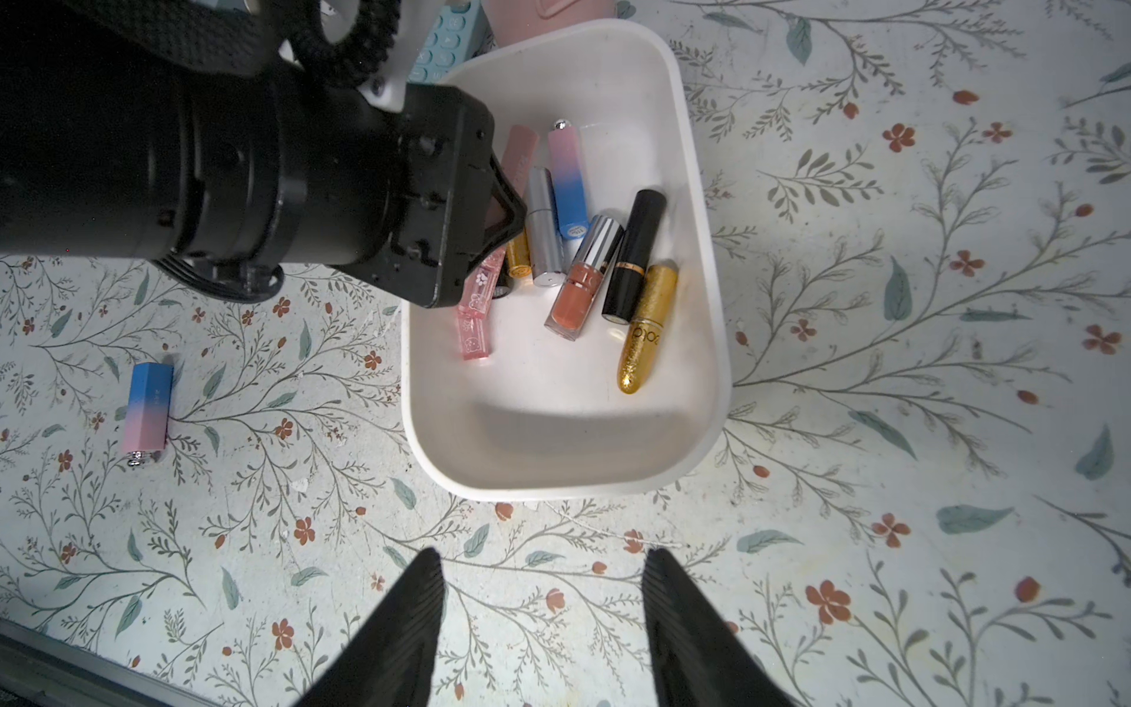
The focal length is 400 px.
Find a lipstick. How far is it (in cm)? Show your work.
Location: (602, 239)
Opposite edges: (559, 334), (611, 218)
Apparent size = √((611 - 559)² + (334 - 218)²) = 127 px
Physical size ≈ 7.8 cm
Distance from the camera = focal length · physical size / apparent size = 400 · 7.8 / 127 = 24.6 cm
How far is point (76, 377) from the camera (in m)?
0.381
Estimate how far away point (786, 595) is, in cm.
21.3
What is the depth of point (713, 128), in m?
0.274
